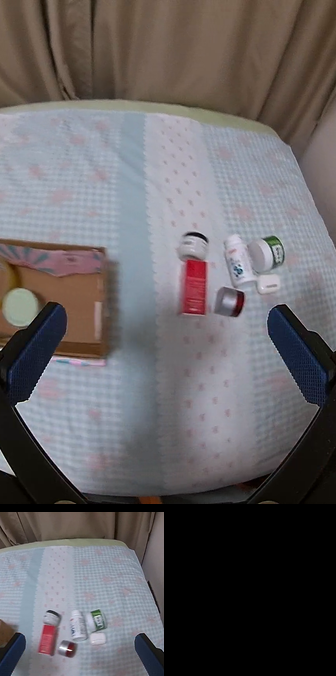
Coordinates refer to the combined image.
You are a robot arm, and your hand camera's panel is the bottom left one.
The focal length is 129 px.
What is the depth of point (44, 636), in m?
0.386
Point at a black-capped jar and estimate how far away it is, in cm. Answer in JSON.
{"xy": [52, 616], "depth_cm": 41.4}
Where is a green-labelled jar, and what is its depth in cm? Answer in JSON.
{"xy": [97, 621], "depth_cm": 38.9}
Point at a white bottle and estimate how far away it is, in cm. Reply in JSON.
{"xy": [78, 628], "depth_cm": 39.2}
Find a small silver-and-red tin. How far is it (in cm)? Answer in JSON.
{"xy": [68, 649], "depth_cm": 35.7}
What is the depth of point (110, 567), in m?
0.579
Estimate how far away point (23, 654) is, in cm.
38.5
